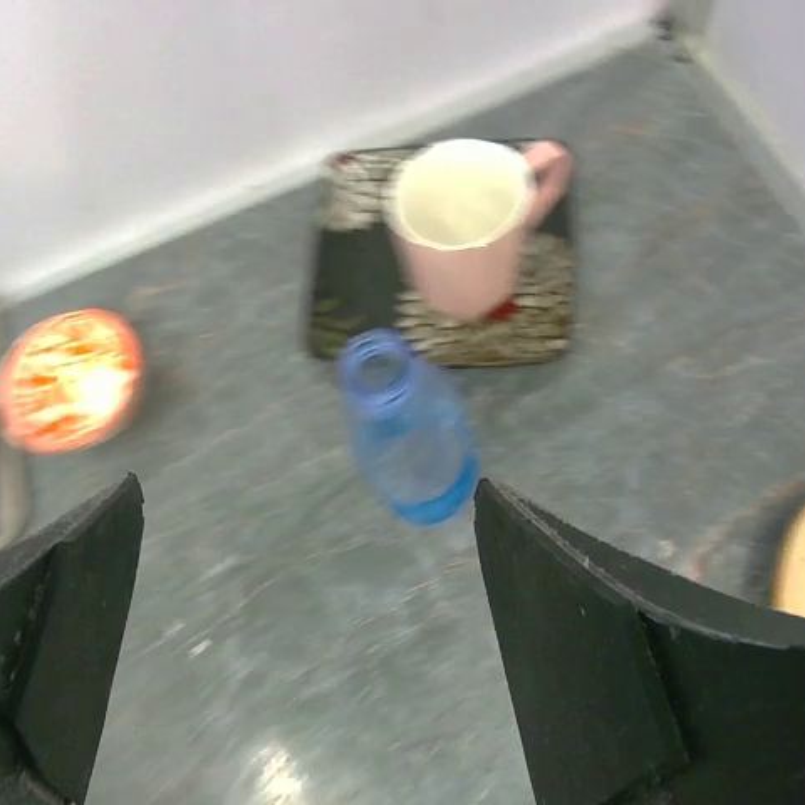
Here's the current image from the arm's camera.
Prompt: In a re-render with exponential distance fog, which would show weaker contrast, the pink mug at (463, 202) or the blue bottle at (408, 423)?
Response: The pink mug

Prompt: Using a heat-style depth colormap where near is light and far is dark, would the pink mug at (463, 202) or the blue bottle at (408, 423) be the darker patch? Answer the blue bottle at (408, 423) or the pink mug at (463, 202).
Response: The pink mug

